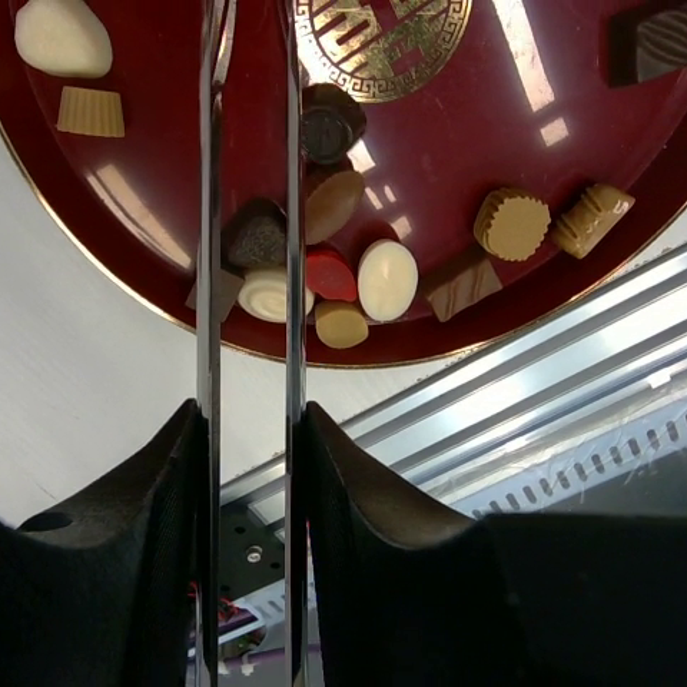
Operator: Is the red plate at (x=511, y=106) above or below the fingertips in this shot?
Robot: above
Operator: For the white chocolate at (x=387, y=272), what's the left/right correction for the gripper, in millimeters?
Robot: 59 mm right
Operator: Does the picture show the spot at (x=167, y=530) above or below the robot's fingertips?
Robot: below
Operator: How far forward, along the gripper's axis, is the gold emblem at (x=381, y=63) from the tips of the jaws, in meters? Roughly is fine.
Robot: 0.15 m
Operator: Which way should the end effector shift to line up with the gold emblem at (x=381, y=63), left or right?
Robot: right
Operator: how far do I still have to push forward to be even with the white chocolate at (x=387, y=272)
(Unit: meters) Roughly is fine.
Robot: 0.10 m
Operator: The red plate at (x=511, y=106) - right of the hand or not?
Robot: yep
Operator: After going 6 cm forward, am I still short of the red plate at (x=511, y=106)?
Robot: yep
